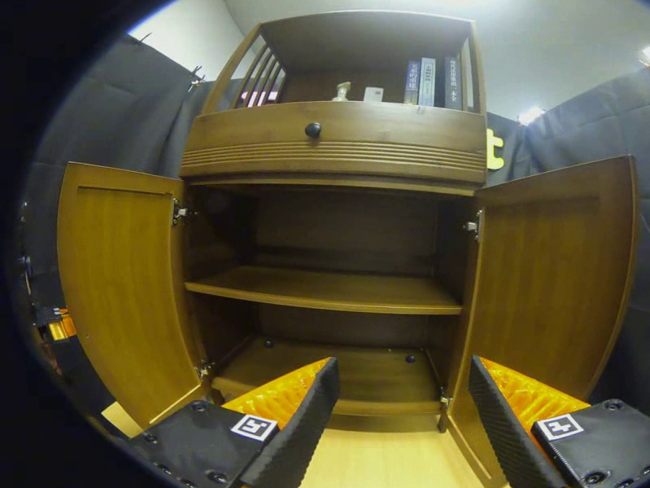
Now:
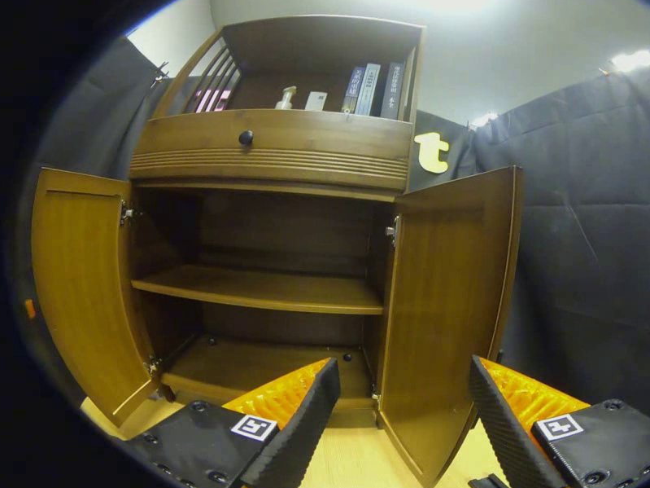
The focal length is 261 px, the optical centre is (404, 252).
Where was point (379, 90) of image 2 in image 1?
[439, 83]
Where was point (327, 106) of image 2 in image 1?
[387, 101]
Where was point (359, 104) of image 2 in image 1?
[421, 98]
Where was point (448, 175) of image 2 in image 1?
[505, 171]
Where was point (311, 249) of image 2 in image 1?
[376, 248]
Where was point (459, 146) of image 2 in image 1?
[513, 141]
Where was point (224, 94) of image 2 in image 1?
[272, 95]
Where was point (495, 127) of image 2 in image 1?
[548, 121]
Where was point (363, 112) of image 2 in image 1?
[428, 105]
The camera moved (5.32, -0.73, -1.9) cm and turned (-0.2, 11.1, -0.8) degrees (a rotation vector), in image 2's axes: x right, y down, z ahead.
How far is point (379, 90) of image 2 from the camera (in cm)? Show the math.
Match in image 1: (439, 83)
Lens distortion: too large to triangulate
Estimated depth ≈ 53.2 cm
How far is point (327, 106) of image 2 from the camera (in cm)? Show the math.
Match in image 1: (387, 101)
Lens distortion: too large to triangulate
Estimated depth ≈ 68.6 cm
